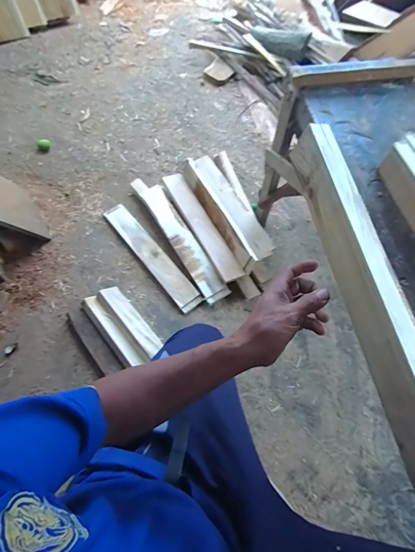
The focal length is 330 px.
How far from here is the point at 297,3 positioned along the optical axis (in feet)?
4.947

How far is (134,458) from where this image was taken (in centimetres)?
52.7

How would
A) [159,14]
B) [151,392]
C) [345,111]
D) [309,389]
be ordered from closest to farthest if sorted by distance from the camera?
[151,392], [345,111], [309,389], [159,14]

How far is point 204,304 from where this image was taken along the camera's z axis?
0.953 m

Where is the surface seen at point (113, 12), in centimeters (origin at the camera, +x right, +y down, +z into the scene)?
(-49.9, -140.0, 172.7)

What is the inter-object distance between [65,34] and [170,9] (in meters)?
0.561

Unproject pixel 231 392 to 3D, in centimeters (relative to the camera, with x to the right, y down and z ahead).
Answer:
(4.6, 22.6, 62.9)

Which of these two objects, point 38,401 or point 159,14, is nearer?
point 38,401

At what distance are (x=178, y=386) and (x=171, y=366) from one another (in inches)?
1.00

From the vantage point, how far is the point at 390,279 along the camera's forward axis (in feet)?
1.153

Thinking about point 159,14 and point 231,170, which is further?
point 159,14

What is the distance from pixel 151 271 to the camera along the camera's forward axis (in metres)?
1.023

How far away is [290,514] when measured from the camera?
1.722 feet

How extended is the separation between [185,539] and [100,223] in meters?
0.954

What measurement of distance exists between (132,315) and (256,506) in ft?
1.760

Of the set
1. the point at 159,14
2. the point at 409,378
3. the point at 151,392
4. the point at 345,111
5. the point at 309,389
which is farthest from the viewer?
the point at 159,14

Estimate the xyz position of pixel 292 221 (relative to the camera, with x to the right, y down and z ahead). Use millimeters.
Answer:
(290, -186, 1110)

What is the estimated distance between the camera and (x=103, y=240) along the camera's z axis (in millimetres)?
1086

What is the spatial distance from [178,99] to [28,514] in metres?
1.482

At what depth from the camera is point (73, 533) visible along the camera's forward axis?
0.263 metres

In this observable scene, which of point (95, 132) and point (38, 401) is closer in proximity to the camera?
point (38, 401)

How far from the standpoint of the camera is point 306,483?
2.492 ft

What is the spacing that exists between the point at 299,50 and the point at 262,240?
2.940 feet
